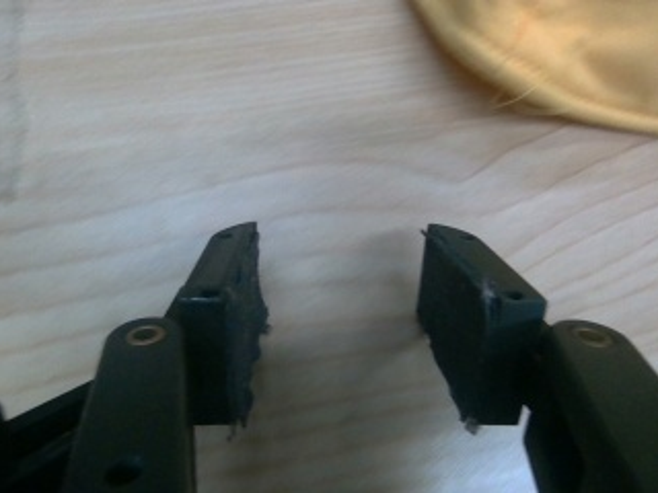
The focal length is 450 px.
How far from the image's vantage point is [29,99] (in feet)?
0.405

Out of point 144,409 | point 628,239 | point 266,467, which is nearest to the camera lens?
point 144,409

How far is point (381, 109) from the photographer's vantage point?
5.10 inches

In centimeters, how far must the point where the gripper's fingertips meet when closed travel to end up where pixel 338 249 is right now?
0.7

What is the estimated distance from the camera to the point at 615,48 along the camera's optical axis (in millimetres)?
115

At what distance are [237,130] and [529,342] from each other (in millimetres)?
91

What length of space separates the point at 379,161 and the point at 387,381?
0.191ft

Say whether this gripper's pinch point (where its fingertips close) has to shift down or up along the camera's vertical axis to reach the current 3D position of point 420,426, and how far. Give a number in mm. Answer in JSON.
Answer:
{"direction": "down", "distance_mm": 34}

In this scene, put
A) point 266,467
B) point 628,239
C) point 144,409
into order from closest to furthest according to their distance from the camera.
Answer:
1. point 144,409
2. point 266,467
3. point 628,239

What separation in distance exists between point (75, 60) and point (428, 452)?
0.145 m

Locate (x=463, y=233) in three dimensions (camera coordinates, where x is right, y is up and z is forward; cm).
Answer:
(2.7, 0.3, 9.2)

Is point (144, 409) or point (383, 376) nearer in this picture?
point (144, 409)

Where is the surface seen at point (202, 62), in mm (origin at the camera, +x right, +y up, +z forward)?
(-38, 55, 131)

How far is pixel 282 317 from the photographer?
109 millimetres

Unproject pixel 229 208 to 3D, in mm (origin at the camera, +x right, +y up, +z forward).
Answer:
(-27, 10, 117)

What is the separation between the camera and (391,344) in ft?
0.358

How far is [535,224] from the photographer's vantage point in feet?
0.398

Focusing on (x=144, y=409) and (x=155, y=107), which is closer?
(x=144, y=409)

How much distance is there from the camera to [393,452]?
0.333ft

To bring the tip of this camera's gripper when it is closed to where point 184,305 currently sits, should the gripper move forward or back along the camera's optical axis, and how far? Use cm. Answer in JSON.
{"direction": "back", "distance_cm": 4.5}

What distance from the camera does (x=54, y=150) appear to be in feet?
0.390

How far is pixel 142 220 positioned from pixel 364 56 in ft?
0.265

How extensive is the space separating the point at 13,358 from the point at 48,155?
5.5 cm

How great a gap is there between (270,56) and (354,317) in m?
0.082

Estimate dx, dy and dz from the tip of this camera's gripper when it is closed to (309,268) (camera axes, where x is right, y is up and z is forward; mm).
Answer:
(-7, 2, 0)

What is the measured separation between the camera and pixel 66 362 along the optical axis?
0.335 feet

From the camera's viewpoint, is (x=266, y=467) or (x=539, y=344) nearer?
(x=539, y=344)
